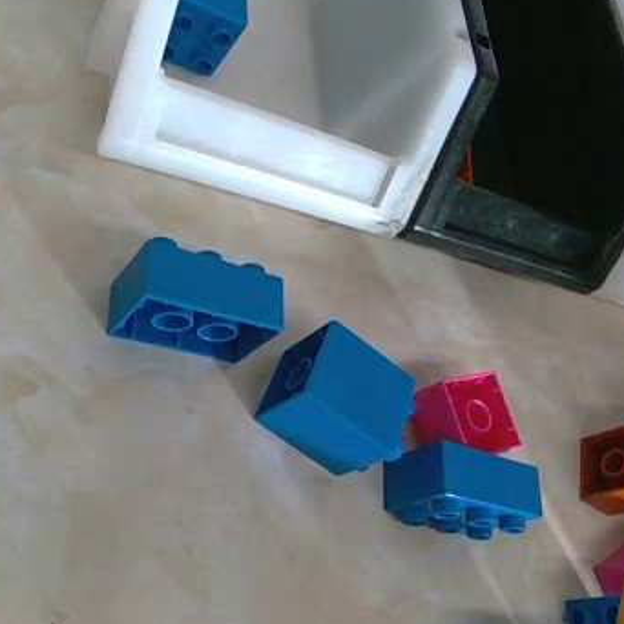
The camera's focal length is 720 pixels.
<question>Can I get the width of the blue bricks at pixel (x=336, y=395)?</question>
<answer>Around 5.2 cm, I'd say.</answer>
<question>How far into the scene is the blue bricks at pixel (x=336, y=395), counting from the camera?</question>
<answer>Its depth is about 22.9 cm.</answer>
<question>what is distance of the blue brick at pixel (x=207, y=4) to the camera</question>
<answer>The camera is 26.5 cm from the blue brick at pixel (x=207, y=4).</answer>
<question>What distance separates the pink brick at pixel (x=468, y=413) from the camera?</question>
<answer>Estimated at 27.1 cm.</answer>
